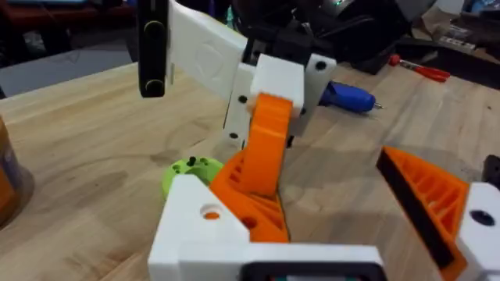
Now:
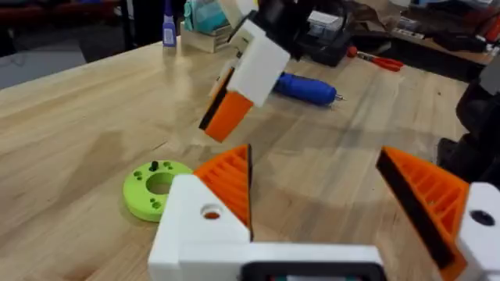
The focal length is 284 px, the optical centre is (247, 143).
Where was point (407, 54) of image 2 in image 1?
[455, 64]
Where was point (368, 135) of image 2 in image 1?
[406, 146]
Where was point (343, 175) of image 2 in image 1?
[378, 184]
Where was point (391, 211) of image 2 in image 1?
hidden
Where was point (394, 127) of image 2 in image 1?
[436, 140]
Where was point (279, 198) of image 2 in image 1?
[310, 202]
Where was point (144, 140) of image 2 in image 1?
[183, 136]
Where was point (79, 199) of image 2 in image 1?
[123, 186]
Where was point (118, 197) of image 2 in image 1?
[157, 187]
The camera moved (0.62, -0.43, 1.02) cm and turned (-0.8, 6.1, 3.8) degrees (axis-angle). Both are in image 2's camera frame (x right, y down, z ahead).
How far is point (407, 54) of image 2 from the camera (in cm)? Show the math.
Same point in image 1: (455, 64)
Lens distortion: small
Without the rotation = (455, 64) rotated by (0.8, -6.1, -3.8) degrees = (407, 53)
Shift in y = 53 - 54 = -1 px, too small to triangulate
Depth ≈ 96.1 cm
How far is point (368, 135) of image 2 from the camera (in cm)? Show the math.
Same point in image 1: (406, 146)
Lens distortion: small
Without the rotation = (406, 146) rotated by (0.8, -6.1, -3.8) degrees = (368, 133)
Shift in y = 133 - 135 = -2 px, too small to triangulate
Depth ≈ 53.4 cm
